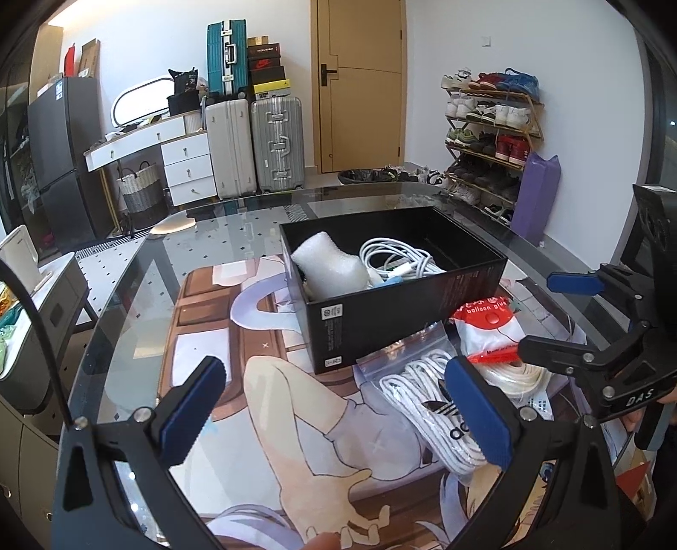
[request] Tell me the distance from the viewpoint to the spot at (118, 368). [m]
[reply] The depth is 0.178m.
[request] The spot at (118, 368) and the spot at (460, 168): distance (m)?
[reply] Approximately 1.966m.
[request] The spot at (470, 305) from the spot at (200, 145), distance (m)?
[reply] It comes to 1.854m.
[request] Give the depth of the spot at (200, 145) relative to the camera. [m]
[reply] I'd estimate 1.436m.
